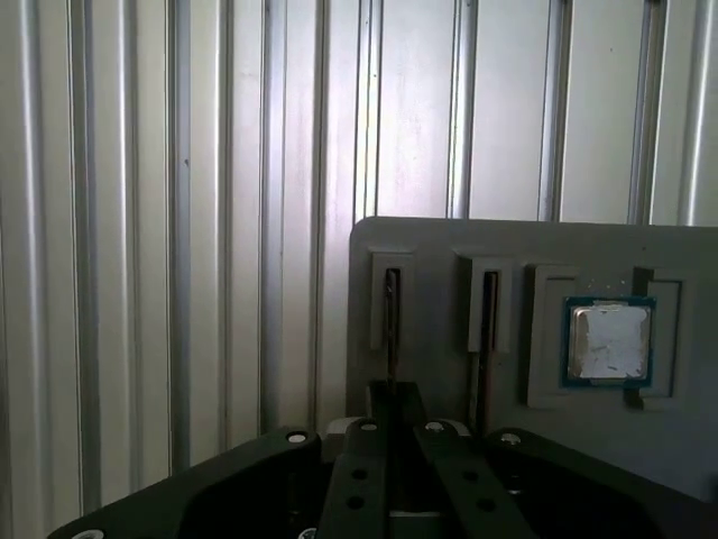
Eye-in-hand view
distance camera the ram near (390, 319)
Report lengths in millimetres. 171 millimetres.
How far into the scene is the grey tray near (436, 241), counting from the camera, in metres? 0.178 metres.
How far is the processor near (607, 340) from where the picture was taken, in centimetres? 17.2 centimetres.
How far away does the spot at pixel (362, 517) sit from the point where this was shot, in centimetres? 7.7 centimetres.
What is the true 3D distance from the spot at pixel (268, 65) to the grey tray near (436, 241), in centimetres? 10.0 centimetres.
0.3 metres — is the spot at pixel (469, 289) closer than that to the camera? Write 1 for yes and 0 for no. 1
